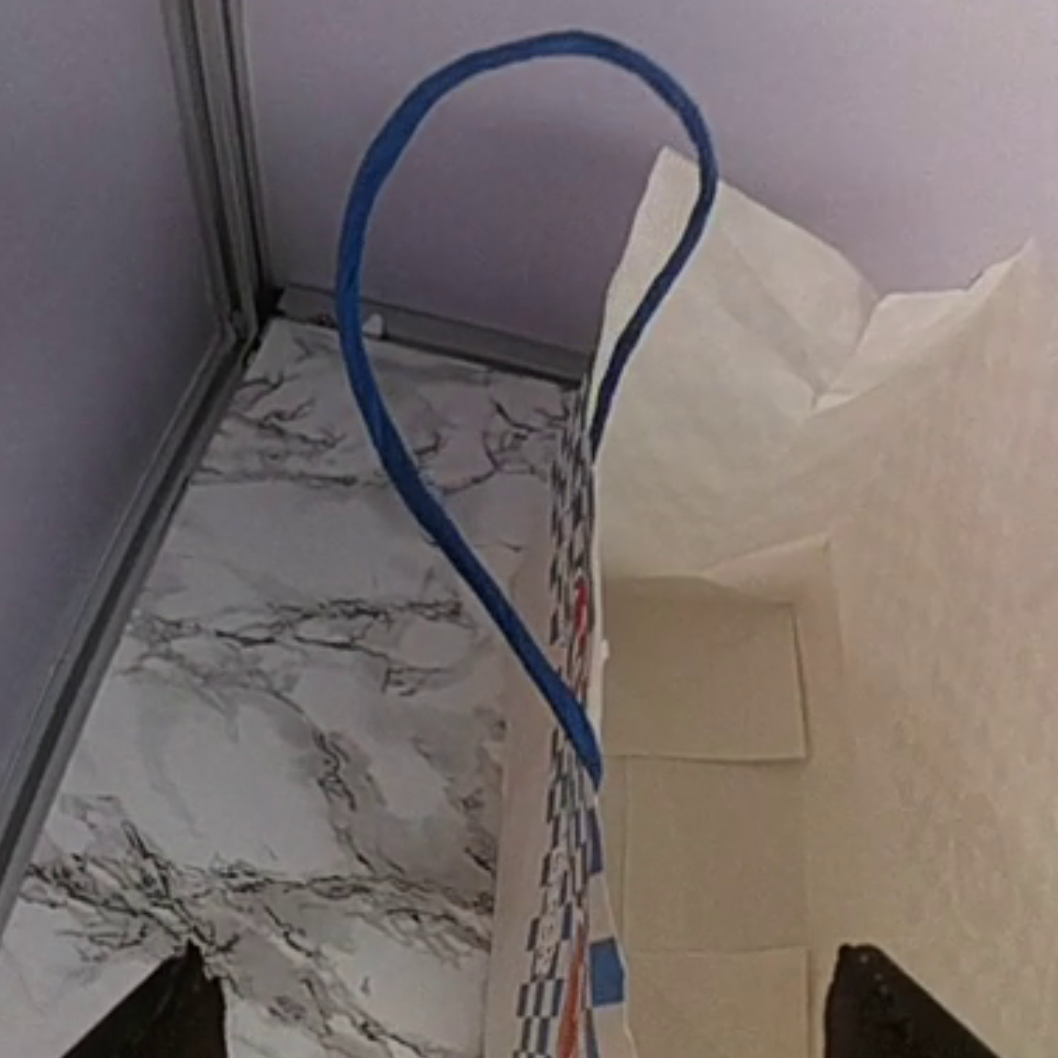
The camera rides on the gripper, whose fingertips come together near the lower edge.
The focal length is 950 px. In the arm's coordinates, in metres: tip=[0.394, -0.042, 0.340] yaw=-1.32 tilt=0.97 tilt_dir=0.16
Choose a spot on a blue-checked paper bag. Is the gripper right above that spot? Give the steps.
Blue-checked paper bag: at (722, 750)
Where the gripper would land: (440, 1022)
Gap right in the image ≈ 0.140 m
Gap up in the image ≈ 0.130 m
Image right, in the arm's axes = (cos(yaw), sin(yaw)) = (cos(-1.32), sin(-1.32)) = (0.248, -0.969)
Image up, in the arm's axes = (-sin(yaw), cos(yaw)) = (0.969, 0.248)
Move = gap right × image right + gap up × image up = 0.140 × (0.248, -0.969) + 0.130 × (0.969, 0.248) = (0.161, -0.103) m
Target = tip + move = (0.394, -0.042) + (0.161, -0.103) = (0.555, -0.145) m
Length of the move = √(0.161² + (-0.103)²) = 0.191 m
Lined up (within 0.02 m)? 0.191 ≥ 0.02, so no
